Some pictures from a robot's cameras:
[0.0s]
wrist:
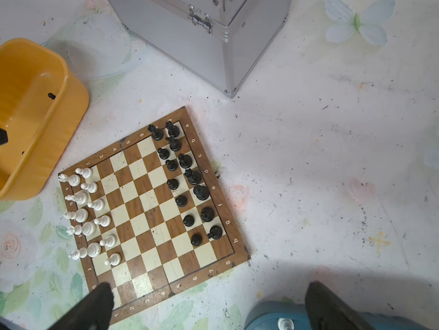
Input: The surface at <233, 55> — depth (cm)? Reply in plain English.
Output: The surface at <233, 55> sits 25.8 cm from the camera.
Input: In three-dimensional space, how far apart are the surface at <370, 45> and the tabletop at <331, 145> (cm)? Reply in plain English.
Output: Taking depth into account, the surface at <370, 45> and the tabletop at <331, 145> are 16.3 cm apart.
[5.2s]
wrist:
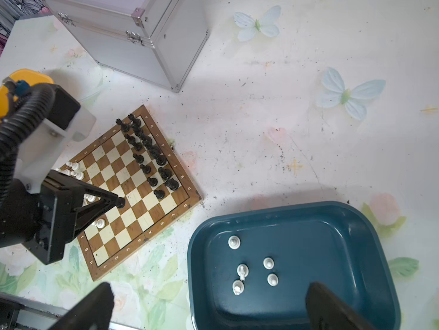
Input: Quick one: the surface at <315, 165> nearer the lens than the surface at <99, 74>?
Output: Yes
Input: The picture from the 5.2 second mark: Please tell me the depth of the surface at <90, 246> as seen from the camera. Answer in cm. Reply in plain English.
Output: Measured from the camera, the surface at <90, 246> is 35.3 cm away.
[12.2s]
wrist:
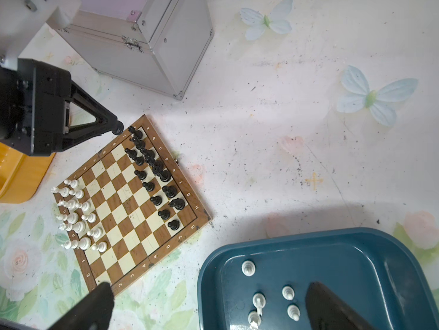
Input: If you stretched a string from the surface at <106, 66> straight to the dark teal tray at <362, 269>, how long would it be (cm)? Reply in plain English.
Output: Measured in 3D, the distance from the surface at <106, 66> to the dark teal tray at <362, 269> is 56.1 cm.
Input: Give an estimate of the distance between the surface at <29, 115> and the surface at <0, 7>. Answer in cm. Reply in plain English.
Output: The distance of the surface at <29, 115> from the surface at <0, 7> is about 7.8 cm.
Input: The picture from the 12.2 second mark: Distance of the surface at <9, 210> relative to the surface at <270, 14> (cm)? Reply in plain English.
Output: Going straight from the surface at <270, 14> to the surface at <9, 210> covers 68.5 cm.
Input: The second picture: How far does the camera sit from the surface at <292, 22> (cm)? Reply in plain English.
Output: The surface at <292, 22> is at a depth of 45.5 cm.
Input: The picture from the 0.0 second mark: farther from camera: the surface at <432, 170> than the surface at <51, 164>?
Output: No
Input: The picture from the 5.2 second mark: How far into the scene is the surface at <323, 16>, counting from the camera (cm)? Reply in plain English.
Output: The depth of the surface at <323, 16> is 44.6 cm.
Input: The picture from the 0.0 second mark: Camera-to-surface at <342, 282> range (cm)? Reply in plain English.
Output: From where the picture was taken, the surface at <342, 282> is about 26.4 cm away.
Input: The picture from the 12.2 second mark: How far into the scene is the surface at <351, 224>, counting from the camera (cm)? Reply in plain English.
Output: Measured from the camera, the surface at <351, 224> is 29.1 cm away.
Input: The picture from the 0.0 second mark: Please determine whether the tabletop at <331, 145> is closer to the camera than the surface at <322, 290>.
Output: No
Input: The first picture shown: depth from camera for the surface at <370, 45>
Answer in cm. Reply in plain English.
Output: The range from the camera to the surface at <370, 45> is 33.3 cm.
